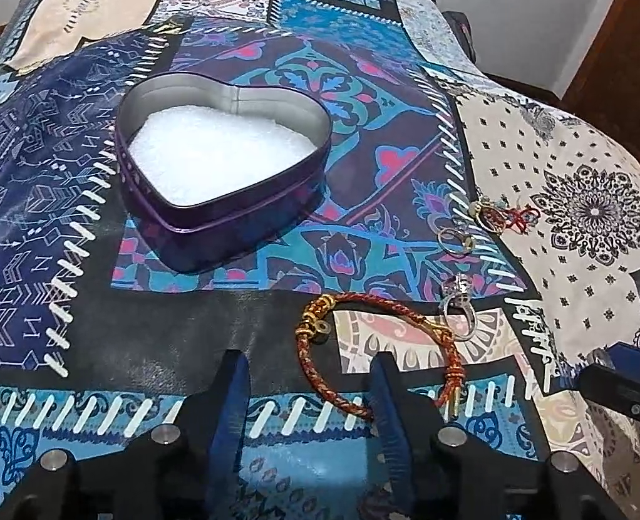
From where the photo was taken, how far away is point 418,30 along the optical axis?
573 mm

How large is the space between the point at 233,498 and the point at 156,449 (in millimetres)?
40

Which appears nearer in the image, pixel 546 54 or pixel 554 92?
pixel 546 54

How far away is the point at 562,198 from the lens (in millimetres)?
253

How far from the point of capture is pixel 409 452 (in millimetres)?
75

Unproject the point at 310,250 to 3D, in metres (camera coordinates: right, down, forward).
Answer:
(-0.004, -0.004, 0.163)

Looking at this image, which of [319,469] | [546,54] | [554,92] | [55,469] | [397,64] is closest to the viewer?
[55,469]

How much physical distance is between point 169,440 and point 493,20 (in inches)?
78.03

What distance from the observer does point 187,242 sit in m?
0.132

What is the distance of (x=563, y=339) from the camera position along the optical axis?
7.02 inches

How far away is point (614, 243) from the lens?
212mm

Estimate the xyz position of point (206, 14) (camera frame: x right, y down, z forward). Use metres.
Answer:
(-0.147, -0.325, 0.416)

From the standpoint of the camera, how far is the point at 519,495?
0.061 meters

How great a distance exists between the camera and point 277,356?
128 mm

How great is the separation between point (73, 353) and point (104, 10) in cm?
50.5

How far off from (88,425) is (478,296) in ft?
0.569

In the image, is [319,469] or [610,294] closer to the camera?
[319,469]

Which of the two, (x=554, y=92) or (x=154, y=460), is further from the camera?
(x=554, y=92)

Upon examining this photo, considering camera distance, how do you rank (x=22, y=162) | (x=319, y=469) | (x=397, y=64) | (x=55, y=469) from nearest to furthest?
(x=55, y=469)
(x=319, y=469)
(x=22, y=162)
(x=397, y=64)

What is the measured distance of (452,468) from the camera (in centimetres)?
6.8

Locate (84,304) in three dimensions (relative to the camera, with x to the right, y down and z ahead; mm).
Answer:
(-87, 16, 123)

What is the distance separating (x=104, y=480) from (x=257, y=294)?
0.091m

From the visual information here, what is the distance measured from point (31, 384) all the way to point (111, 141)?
0.425 feet
